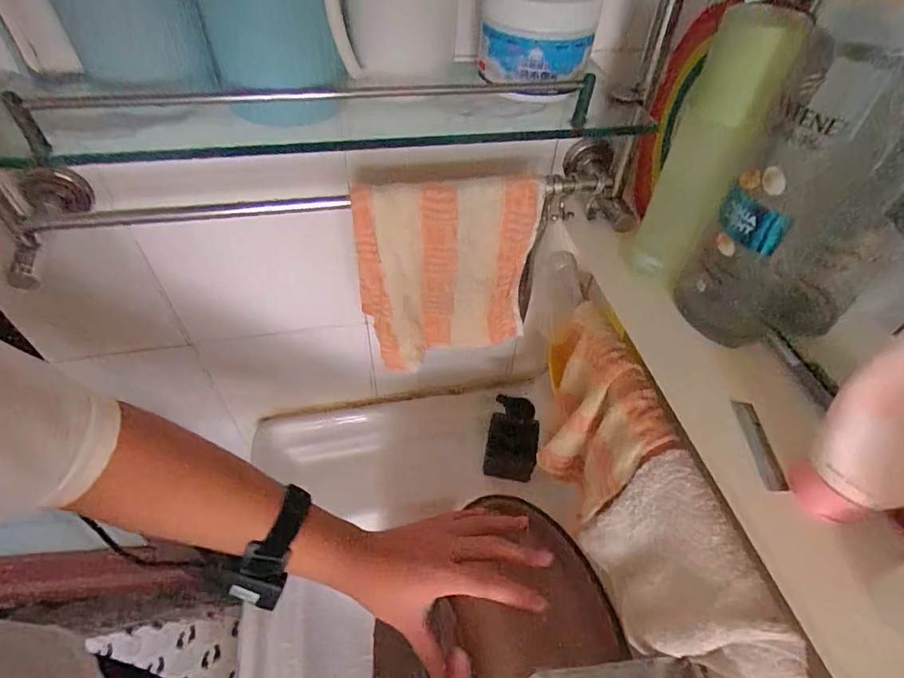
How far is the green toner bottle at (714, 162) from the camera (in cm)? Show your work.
Edge pixels: (780, 6), (659, 283)
True size ≈ 19.2 cm
Size in pixels = √((780 - 659)² + (283 - 6)²) = 302 px
Focal length ≈ 480 px
Depth = focal length × true size / size in pixels = 480 × 19.2 / 302 = 30.5 cm
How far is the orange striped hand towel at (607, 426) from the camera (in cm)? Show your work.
Edge pixels: (572, 313), (677, 446)
True size ≈ 16.5 cm
Size in pixels = √((677 - 572)² + (446 - 313)²) = 169 px
Depth = focal length × true size / size in pixels = 480 × 16.5 / 169 = 46.9 cm
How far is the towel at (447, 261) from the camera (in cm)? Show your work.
Edge pixels: (350, 207), (543, 207)
True size ≈ 18.4 cm
Size in pixels = 543 - 350 = 193 px
Depth = focal length × true size / size in pixels = 480 × 18.4 / 193 = 45.8 cm
